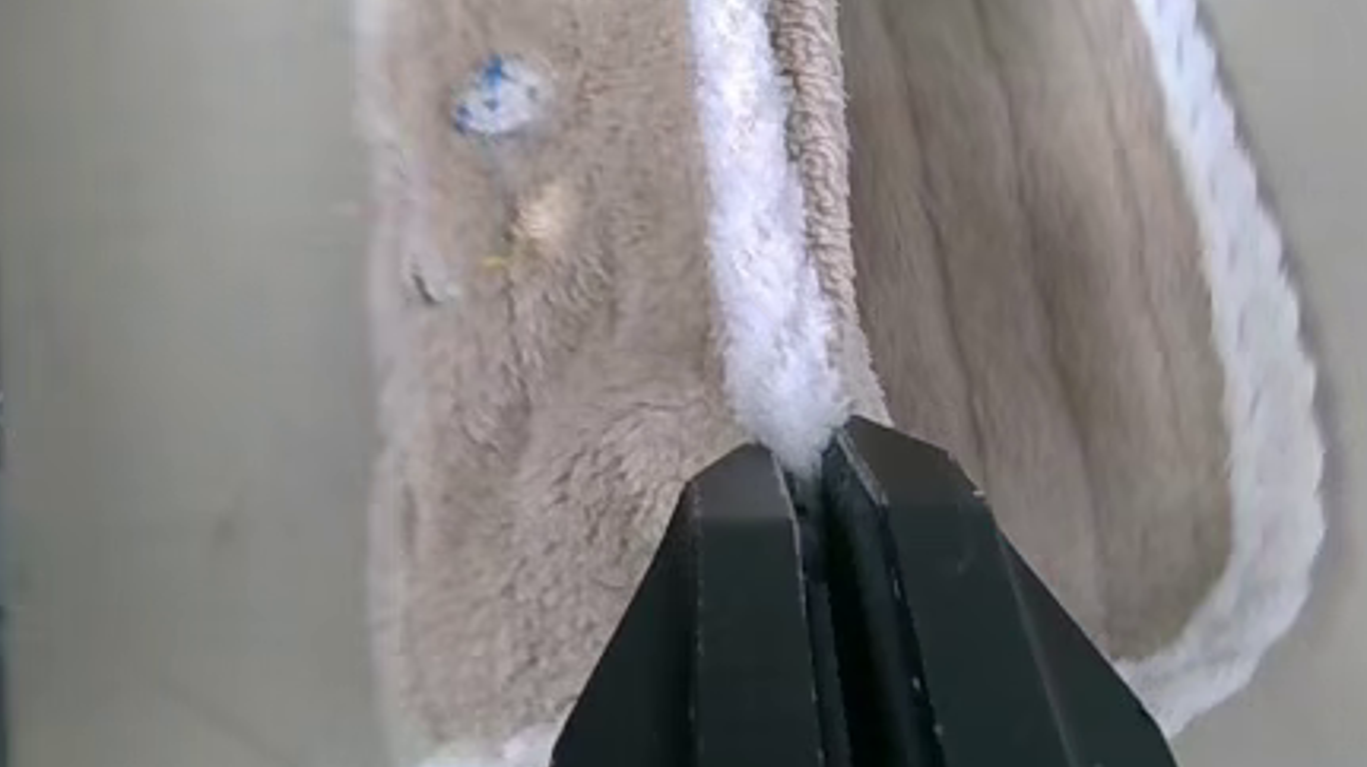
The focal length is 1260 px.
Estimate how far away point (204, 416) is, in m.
0.164
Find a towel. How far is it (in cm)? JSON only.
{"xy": [791, 99], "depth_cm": 9.9}
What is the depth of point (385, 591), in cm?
14.9
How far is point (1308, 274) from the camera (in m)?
0.147
